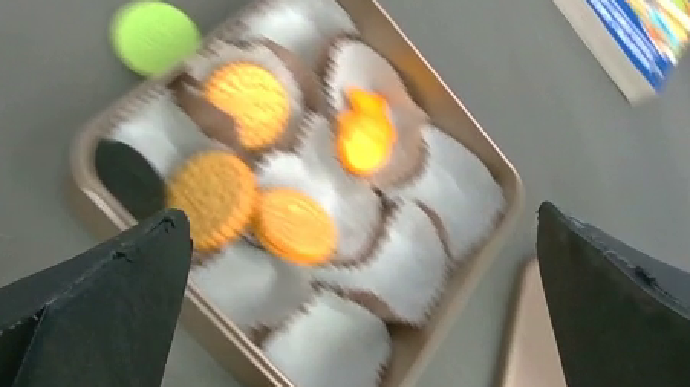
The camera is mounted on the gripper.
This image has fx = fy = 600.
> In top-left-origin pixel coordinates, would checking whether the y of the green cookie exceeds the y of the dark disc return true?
no
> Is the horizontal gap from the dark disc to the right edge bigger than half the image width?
yes
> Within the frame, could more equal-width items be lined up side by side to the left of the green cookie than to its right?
no
